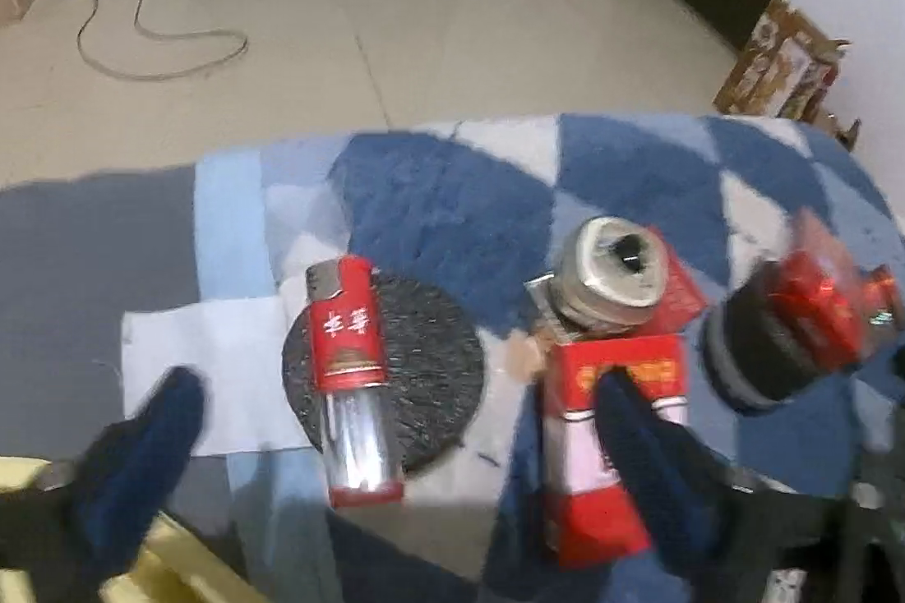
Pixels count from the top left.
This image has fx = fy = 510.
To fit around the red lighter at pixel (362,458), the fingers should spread 2.2 cm.
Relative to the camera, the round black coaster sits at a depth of 16.6 cm.
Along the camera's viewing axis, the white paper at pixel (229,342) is 19.7 cm out.
